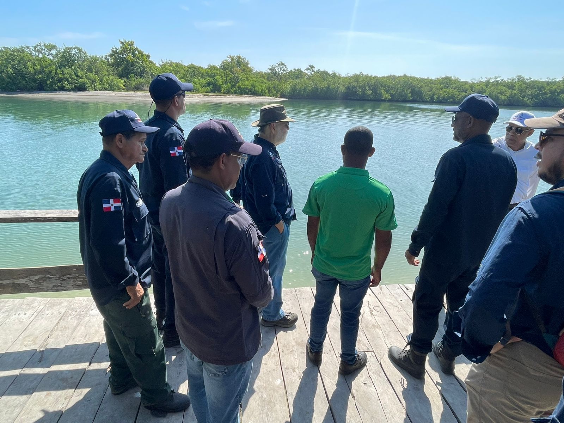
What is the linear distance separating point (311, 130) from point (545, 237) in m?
17.9

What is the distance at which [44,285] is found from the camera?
3008 millimetres

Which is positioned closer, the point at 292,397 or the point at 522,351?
the point at 522,351

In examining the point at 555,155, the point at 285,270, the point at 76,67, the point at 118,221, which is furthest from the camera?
the point at 76,67

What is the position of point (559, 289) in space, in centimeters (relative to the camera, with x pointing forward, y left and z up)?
(130, -106, -30)

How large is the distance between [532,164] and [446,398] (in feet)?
8.70

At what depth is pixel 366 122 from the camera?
22297 mm

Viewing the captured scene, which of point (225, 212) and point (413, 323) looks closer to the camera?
point (225, 212)

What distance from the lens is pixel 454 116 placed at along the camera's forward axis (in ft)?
8.73

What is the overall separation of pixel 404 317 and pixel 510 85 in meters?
57.2

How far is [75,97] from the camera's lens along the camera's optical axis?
36.4 metres

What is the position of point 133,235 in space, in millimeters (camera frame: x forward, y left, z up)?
(2062, 902, -148)

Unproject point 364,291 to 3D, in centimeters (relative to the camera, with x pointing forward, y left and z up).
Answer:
(246, -60, -58)

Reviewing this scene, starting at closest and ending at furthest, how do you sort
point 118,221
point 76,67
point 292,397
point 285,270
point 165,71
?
point 118,221
point 292,397
point 285,270
point 76,67
point 165,71

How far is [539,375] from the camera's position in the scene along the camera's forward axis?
1.44 m

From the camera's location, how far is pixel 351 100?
48.2 meters

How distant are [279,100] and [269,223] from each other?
42.6 meters

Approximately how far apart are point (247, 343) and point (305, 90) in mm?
50752

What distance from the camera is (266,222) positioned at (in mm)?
2844

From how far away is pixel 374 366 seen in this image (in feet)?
9.08

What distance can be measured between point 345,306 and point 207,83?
52630mm

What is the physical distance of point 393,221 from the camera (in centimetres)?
230
